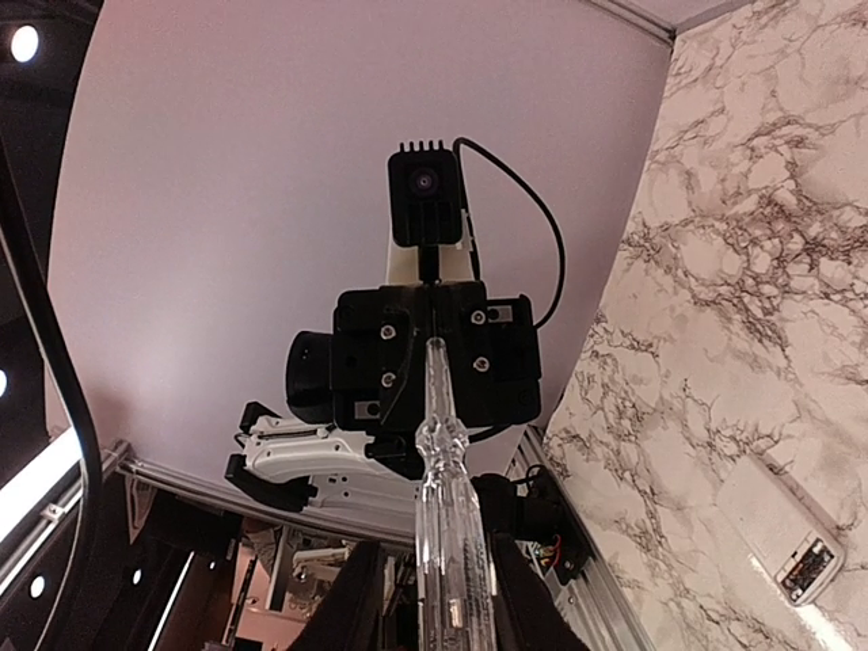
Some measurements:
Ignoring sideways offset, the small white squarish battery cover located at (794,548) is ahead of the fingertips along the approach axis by 2.9 inches.
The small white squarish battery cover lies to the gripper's right.
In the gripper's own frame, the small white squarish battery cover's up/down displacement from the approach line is 6.2 inches down.
